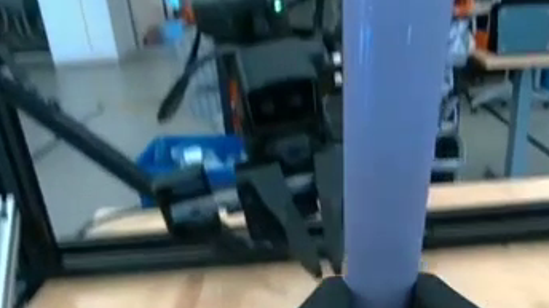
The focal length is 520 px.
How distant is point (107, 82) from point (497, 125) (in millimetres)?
3409

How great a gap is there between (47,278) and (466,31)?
6.306 feet

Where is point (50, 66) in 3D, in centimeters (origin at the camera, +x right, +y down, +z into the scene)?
(-221.5, -85.6, 548.6)

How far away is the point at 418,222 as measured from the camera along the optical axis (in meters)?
0.088

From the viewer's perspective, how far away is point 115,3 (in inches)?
207.47

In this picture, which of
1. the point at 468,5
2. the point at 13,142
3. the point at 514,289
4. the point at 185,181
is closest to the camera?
the point at 185,181

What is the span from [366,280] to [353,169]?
0.84 inches

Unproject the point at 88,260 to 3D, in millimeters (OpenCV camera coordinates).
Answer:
(-213, 125, 609)

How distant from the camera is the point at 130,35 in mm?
5413

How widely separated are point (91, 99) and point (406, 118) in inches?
180.91

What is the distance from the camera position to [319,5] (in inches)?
17.08

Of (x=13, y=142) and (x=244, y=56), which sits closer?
(x=244, y=56)

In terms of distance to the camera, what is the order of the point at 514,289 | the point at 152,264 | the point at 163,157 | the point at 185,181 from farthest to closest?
the point at 163,157, the point at 152,264, the point at 514,289, the point at 185,181

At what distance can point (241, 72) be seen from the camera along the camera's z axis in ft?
1.054

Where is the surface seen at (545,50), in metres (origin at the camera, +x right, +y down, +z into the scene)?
(1.101, -0.423, 2.051)

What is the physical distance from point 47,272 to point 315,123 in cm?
41.2

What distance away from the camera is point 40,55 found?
5.433 m

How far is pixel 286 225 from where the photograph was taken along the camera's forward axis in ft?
0.976

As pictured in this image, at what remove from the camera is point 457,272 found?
533 mm

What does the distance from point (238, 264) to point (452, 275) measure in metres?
0.240

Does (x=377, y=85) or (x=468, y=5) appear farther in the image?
(x=468, y=5)

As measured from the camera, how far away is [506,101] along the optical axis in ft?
12.415

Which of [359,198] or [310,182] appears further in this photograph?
[310,182]
